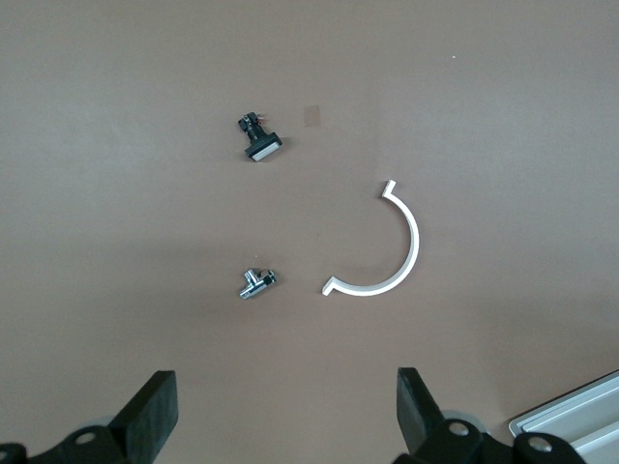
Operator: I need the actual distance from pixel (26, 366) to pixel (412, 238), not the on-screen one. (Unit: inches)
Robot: About 25.8 in
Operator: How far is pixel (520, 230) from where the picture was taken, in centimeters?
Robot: About 54.9 cm
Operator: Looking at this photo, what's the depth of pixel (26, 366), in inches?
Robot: About 24.1 in
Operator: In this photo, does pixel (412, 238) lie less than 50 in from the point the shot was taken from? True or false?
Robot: True
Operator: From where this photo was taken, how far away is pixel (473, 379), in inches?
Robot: About 22.9 in
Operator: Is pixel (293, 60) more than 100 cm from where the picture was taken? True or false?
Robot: False
